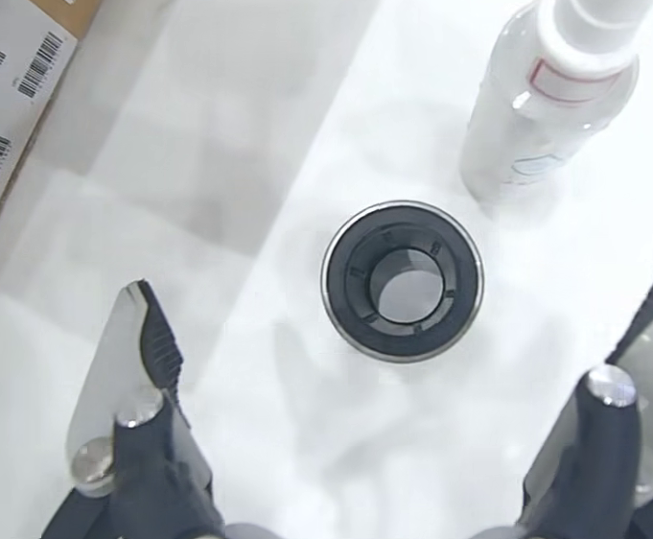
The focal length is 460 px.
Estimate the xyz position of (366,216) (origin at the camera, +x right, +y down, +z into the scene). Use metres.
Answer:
(0.012, -0.017, 0.145)

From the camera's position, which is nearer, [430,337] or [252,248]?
[430,337]

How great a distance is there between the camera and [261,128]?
0.741 ft

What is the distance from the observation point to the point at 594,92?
98mm

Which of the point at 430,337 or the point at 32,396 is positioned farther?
the point at 32,396

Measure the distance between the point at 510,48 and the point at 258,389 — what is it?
0.176 m

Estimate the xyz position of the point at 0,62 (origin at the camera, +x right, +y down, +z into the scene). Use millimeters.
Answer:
(-144, -91, 212)

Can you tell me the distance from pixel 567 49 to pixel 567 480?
86mm

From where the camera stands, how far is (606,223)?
19.0 centimetres

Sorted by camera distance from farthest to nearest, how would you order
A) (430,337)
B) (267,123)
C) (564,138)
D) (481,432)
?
(267,123)
(481,432)
(430,337)
(564,138)

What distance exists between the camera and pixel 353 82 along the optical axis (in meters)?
0.218

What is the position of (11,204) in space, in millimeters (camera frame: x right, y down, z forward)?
(-162, -33, 251)

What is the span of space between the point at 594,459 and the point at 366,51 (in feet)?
0.667

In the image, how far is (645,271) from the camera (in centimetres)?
18.5

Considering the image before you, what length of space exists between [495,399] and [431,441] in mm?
34

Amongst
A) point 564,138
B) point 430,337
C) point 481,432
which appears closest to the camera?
point 564,138

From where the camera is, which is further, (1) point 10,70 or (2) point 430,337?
(1) point 10,70

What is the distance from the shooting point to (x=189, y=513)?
0.072m

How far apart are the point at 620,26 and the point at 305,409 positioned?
0.188 m

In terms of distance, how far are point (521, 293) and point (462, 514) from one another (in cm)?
10.2

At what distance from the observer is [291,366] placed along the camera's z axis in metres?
0.217

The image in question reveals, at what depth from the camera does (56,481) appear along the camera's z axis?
0.777 feet

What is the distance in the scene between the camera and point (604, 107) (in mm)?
103
